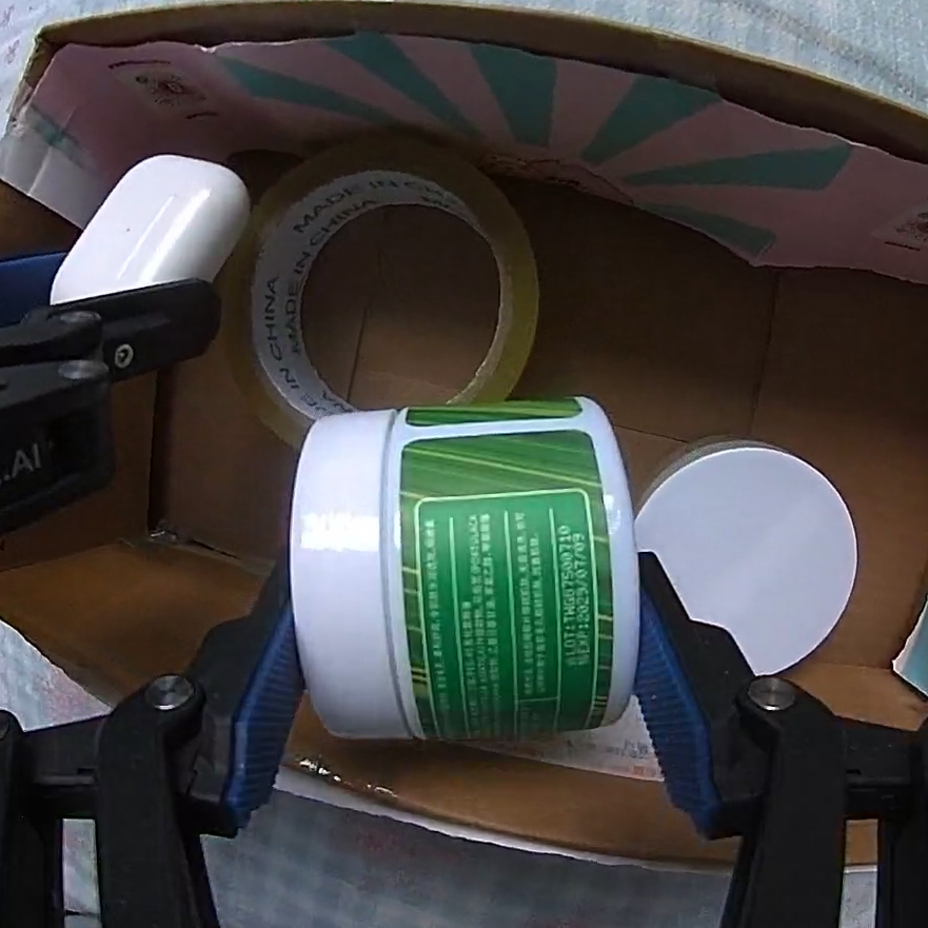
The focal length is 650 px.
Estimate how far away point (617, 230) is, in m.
0.200
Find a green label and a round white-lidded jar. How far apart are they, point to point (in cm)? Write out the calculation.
Green label: at (506, 527), depth: about 9.8 cm
Round white-lidded jar: at (459, 550), depth: about 9.7 cm
Offset across the image: about 0.8 cm
Depth offset = 9.8 - 9.7 = 0.1 cm
Straight-line distance = sqrt(offset across the image^2 + depth offset^2) = sqrt(0.8^2 + 0.1^2) = 0.8 cm
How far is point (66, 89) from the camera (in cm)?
14.8
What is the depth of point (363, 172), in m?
0.178
